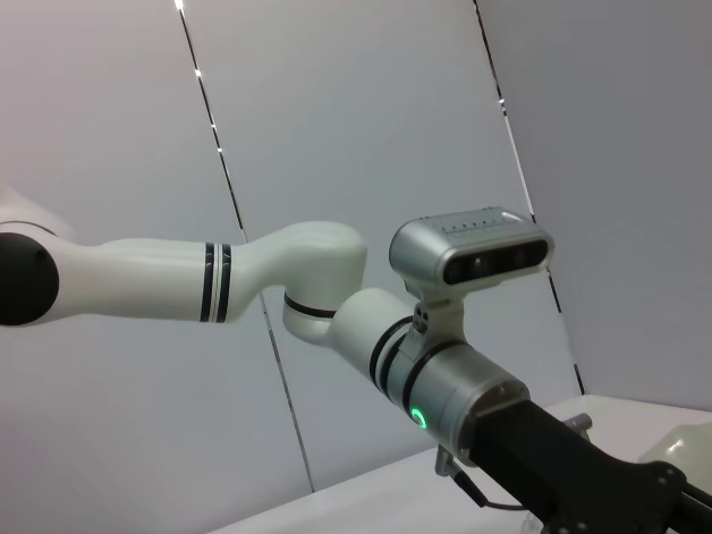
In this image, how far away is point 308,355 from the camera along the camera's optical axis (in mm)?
905

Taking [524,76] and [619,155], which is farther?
[524,76]

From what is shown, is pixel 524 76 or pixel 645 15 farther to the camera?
pixel 524 76

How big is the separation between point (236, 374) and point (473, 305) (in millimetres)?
339

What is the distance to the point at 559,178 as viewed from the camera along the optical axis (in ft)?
2.98

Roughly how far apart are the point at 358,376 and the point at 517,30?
1.652ft

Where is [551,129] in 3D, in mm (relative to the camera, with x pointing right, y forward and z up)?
(255, 897, 179)

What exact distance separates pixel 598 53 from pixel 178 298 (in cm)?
55.1

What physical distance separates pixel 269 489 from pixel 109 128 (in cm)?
49.4

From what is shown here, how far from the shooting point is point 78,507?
2.707 ft

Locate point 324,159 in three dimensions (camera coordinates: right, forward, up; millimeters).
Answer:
(-42, 917, 144)

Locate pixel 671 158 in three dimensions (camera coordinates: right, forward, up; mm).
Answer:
(332, 725, 114)

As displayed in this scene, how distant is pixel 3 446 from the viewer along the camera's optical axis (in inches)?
31.78

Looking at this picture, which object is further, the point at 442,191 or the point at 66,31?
the point at 442,191

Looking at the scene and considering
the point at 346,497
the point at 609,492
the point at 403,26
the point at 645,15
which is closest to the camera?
the point at 609,492

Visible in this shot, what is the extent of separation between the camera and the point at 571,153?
2.856 ft

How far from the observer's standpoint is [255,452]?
0.88 meters

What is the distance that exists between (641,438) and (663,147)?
0.31m

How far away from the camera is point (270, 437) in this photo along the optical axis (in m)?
0.89

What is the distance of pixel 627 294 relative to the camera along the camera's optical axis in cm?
84.6

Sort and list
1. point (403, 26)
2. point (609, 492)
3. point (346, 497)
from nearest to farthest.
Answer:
1. point (609, 492)
2. point (346, 497)
3. point (403, 26)

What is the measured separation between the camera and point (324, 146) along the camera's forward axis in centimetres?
91.7

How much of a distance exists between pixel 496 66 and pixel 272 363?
1.691 ft
